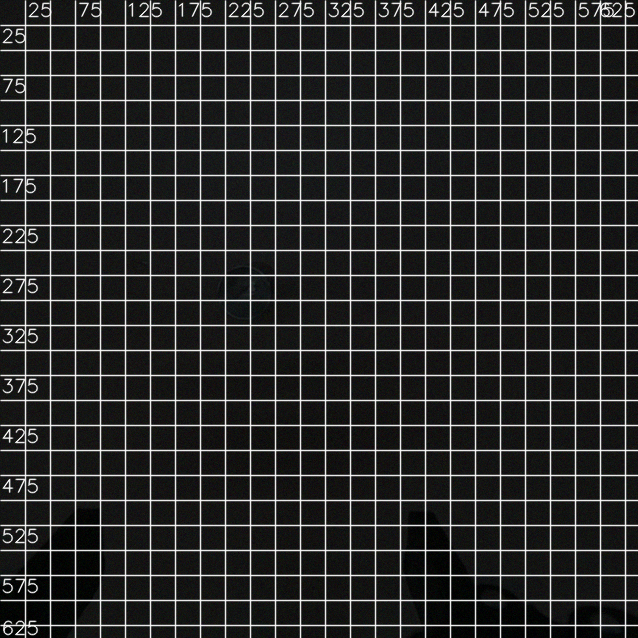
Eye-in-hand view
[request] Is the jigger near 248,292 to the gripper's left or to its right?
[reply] left
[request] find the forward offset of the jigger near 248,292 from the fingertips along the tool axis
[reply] approx. 30.2 cm
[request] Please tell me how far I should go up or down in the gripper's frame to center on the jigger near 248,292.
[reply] up by 6.5 cm
